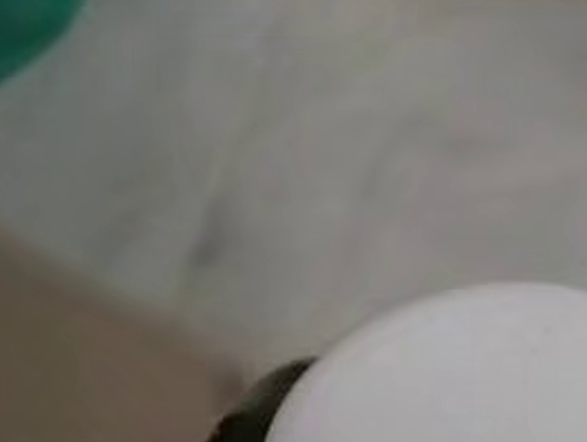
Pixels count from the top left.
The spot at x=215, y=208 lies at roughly 0.833 meters from the camera.
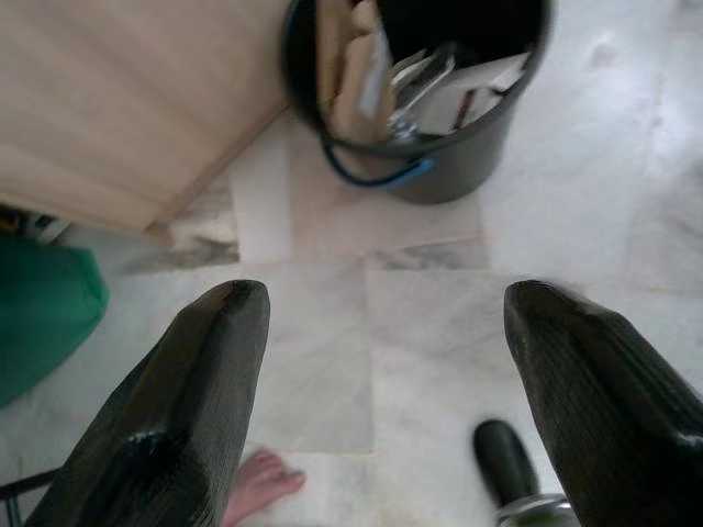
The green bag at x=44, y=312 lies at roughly 0.822 meters from the camera.
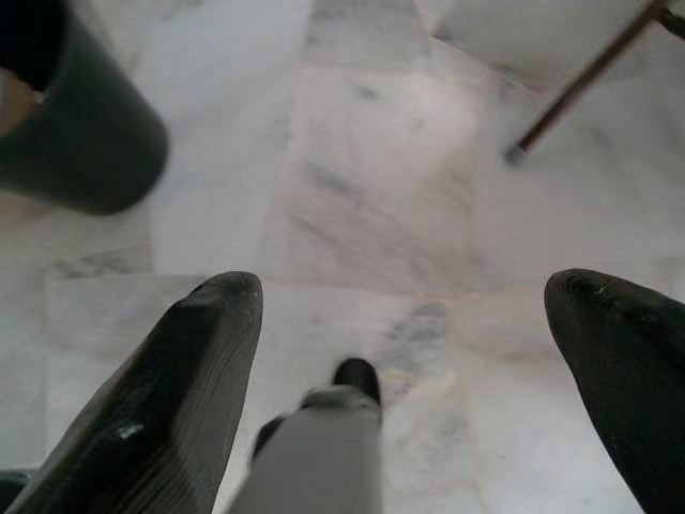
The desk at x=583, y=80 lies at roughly 0.630 meters from the camera.
